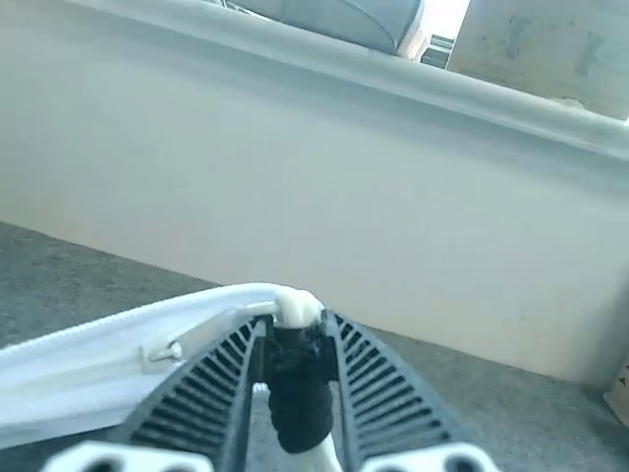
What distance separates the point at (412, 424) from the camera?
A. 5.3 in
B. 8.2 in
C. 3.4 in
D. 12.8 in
C. 3.4 in
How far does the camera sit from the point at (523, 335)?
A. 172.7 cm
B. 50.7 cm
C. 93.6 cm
B. 50.7 cm
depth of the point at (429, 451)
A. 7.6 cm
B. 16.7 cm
A. 7.6 cm
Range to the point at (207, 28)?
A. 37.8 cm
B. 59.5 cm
A. 37.8 cm
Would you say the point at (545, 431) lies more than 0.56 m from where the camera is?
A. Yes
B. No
B. No
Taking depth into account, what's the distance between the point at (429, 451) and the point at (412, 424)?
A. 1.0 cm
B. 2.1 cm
A. 1.0 cm
